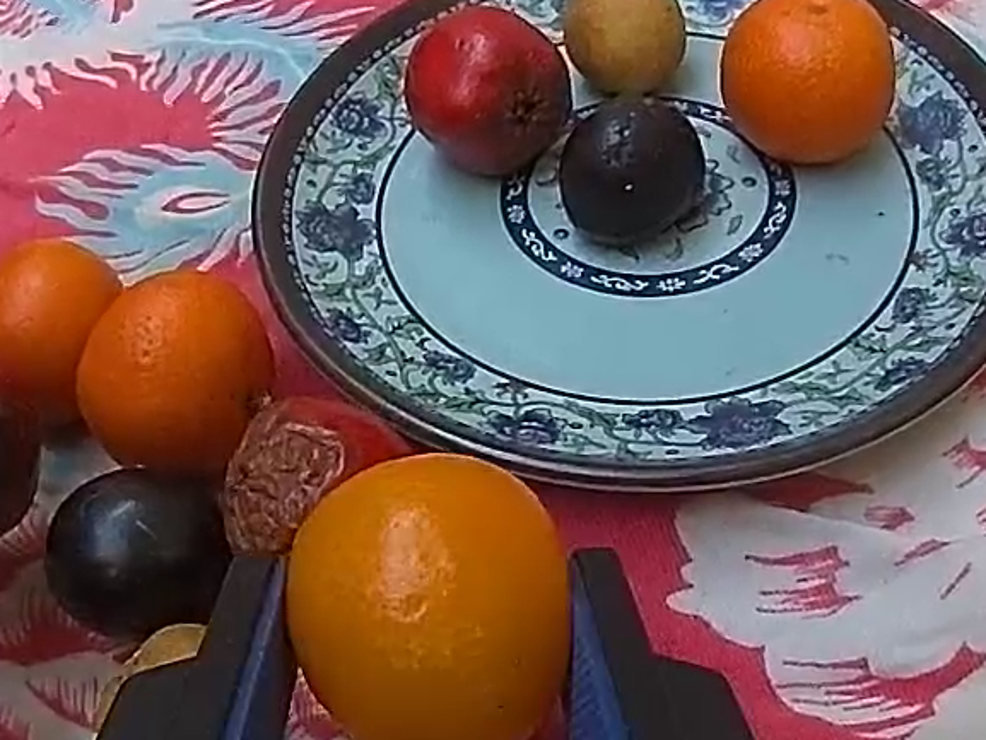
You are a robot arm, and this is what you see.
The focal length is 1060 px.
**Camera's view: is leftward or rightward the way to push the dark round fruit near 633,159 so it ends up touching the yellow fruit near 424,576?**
Leftward.

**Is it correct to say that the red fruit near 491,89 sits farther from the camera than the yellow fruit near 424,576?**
Yes.

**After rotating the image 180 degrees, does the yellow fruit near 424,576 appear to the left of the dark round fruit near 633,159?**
No.

